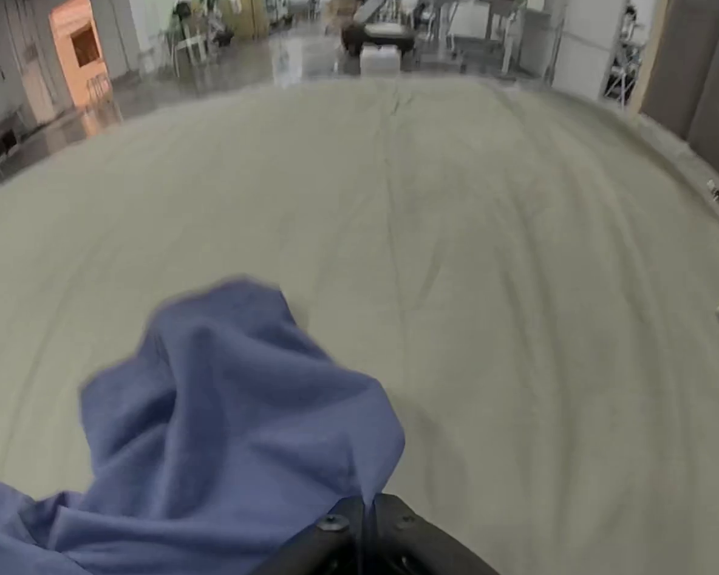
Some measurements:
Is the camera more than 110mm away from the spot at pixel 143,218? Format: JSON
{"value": true}
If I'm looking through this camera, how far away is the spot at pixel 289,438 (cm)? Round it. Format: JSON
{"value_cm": 12}
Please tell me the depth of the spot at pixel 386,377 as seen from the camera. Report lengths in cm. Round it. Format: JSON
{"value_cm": 15}
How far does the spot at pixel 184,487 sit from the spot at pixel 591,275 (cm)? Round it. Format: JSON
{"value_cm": 25}
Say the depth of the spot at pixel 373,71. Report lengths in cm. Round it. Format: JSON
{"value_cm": 255}
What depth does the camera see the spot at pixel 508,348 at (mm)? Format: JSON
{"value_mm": 158}
